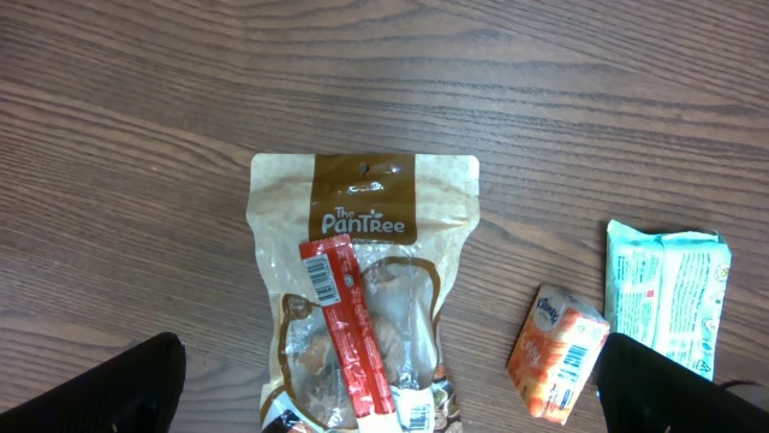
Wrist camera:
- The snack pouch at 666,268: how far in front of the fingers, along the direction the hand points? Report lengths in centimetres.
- 14.7 centimeters
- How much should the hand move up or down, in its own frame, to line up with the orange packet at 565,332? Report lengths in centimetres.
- 9.8 centimeters down
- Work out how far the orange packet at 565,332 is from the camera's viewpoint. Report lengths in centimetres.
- 24.1 centimeters
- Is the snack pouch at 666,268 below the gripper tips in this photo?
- no
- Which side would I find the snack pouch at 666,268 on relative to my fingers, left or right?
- right
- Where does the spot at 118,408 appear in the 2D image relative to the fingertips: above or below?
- below
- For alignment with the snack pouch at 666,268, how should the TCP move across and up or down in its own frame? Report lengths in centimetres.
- 18.8 centimeters right, then 7.3 centimeters down
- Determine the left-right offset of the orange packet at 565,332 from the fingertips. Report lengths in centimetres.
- 11.2 centimeters right
